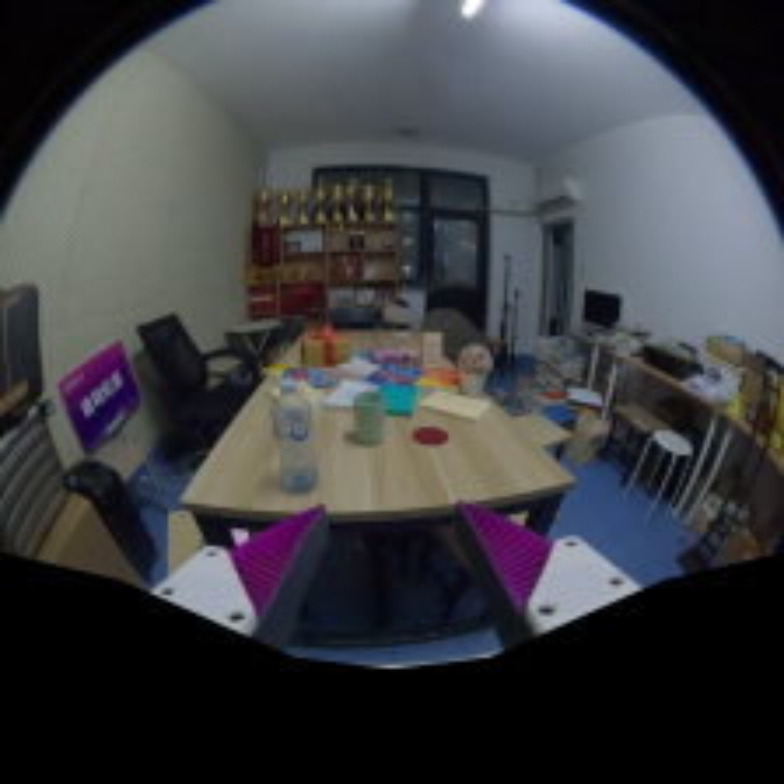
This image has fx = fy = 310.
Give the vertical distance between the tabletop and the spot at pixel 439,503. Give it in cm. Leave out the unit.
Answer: 0.0
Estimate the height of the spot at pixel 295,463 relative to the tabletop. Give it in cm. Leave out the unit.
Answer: 6.7
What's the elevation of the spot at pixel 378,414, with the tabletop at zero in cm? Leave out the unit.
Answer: 7.7
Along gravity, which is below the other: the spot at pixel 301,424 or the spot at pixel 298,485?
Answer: spot at pixel 298,485
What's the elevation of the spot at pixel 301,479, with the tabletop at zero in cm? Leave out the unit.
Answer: 3.5
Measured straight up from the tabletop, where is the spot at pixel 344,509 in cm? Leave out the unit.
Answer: 0.0
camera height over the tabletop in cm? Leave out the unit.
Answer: 38.2
